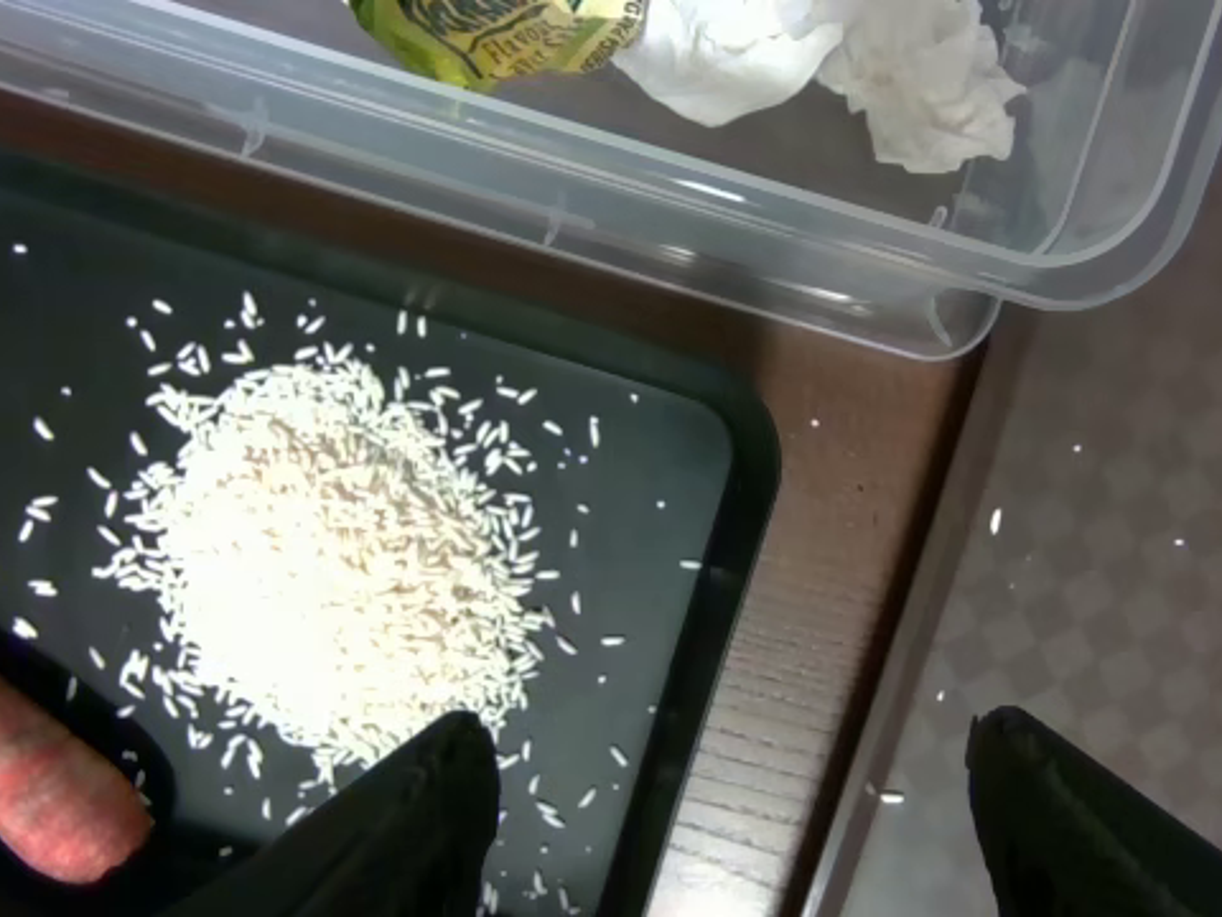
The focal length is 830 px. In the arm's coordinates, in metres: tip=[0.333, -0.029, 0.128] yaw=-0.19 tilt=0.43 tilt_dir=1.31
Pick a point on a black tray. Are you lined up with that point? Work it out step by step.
Black tray: at (21, 334)
Going straight down, the gripper lands at: (706, 565)
Offset right in the image ≈ -0.189 m
Offset up in the image ≈ 0.062 m
Image right, in the arm's axes = (cos(yaw), sin(yaw)) = (cos(-0.19), sin(-0.19)) = (0.982, -0.189)
Image up, in the arm's axes = (-sin(yaw), cos(yaw)) = (0.189, 0.982)
Move = offset right * image right + offset up * image up = -0.189 * (0.982, -0.189) + 0.062 * (0.189, 0.982) = (-0.174, 0.097) m
New position = tip + move = (0.333, -0.029) + (-0.174, 0.097) = (0.159, 0.068) m
Distance to move = sqrt((-0.174)^2 + 0.097^2) = 0.199 m
Lined up (within 0.02 m)? 0.199 >= 0.02, so no
